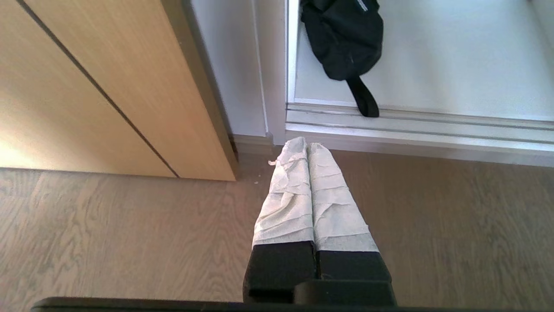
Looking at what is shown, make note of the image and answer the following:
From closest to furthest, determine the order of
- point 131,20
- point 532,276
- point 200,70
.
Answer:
point 131,20 → point 200,70 → point 532,276

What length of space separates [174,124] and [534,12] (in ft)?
3.89

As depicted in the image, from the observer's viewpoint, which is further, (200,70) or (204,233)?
(204,233)

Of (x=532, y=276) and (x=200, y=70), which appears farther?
(x=532, y=276)

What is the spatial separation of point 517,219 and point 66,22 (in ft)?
3.25

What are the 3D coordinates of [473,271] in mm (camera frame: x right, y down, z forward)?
(463, 260, 659)

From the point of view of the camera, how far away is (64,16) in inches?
12.19

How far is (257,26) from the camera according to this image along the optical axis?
0.45 meters

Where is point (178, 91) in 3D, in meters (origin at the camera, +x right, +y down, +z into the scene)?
(-0.147, -0.104, 0.416)

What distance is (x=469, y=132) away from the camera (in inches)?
28.96

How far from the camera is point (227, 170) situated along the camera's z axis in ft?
2.24

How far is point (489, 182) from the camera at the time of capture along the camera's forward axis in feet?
2.48

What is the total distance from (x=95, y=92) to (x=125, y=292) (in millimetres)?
471

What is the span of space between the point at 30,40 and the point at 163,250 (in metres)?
0.51

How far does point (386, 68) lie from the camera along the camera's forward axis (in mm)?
830

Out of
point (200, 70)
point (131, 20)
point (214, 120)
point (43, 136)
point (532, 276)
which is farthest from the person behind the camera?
point (532, 276)

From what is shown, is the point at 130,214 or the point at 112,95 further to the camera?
the point at 130,214

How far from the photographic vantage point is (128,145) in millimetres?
591

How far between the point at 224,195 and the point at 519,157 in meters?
0.80

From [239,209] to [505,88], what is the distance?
822mm

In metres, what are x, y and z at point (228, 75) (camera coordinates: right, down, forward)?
(-0.095, -0.167, 0.541)

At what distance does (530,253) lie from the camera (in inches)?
26.60

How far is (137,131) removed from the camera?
536 millimetres
